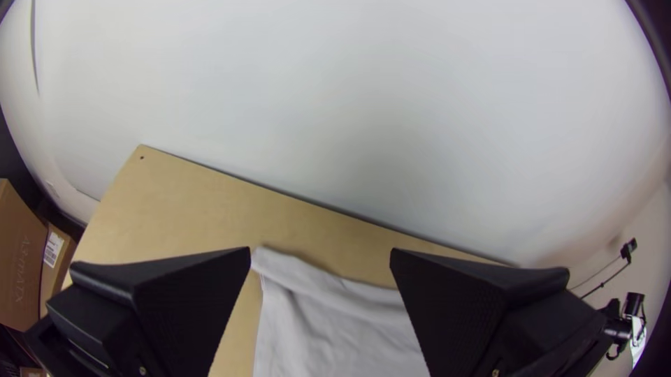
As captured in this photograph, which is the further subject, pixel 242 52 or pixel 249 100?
pixel 249 100

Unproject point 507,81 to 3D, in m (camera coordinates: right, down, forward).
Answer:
(0.253, -0.148, 0.226)

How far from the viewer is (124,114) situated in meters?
0.29

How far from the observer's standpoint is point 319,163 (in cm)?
36.9

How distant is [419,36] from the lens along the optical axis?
0.693 ft

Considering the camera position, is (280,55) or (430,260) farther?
(280,55)

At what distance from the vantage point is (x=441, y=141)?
32.0cm

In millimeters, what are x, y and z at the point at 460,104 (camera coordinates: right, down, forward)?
(188, -116, 269)

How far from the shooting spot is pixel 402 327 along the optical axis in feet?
1.10

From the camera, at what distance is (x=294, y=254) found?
34.7 centimetres

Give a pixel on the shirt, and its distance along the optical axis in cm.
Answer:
(335,321), 30.7 cm

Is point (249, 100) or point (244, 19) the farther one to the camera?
point (249, 100)

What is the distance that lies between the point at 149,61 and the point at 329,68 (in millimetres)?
249

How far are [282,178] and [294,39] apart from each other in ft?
0.75

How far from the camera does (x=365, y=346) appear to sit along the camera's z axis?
0.972ft

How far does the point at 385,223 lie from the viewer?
0.48m

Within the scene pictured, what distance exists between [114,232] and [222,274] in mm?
303

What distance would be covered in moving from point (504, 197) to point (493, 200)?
0.105ft
